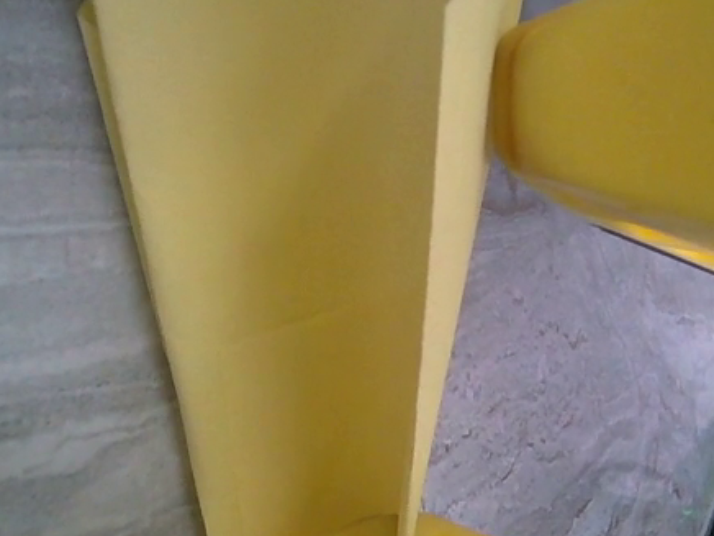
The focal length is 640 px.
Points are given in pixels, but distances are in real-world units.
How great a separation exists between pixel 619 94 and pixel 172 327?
0.05 meters

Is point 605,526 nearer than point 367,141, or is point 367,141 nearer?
point 367,141

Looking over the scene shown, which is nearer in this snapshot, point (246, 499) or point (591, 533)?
point (246, 499)

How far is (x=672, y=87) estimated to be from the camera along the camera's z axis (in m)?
0.06

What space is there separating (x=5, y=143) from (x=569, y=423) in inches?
5.77

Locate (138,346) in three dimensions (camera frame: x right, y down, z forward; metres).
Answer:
(-0.024, 0.009, 0.072)

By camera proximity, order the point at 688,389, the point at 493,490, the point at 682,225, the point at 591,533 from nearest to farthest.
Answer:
the point at 682,225
the point at 493,490
the point at 591,533
the point at 688,389

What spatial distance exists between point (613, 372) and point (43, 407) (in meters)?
0.17

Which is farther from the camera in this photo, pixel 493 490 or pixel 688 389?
pixel 688 389

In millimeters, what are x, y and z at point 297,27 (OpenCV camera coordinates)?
(-7, -26, 73)

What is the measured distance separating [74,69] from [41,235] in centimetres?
1.7

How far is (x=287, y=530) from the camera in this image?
0.08 metres

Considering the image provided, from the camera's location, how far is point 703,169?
0.197 feet

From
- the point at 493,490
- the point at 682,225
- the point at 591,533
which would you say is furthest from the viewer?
the point at 591,533

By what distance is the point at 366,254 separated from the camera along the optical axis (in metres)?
0.08

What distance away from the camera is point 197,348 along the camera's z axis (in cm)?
7.4

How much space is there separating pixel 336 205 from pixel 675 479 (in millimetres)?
238

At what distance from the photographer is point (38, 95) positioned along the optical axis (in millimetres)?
65

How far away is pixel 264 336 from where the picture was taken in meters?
0.08

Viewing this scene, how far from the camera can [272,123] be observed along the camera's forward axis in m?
0.07

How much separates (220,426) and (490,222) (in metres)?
0.08

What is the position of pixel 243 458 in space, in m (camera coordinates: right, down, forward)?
(-0.014, 0.023, 0.078)

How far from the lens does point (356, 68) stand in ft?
0.24
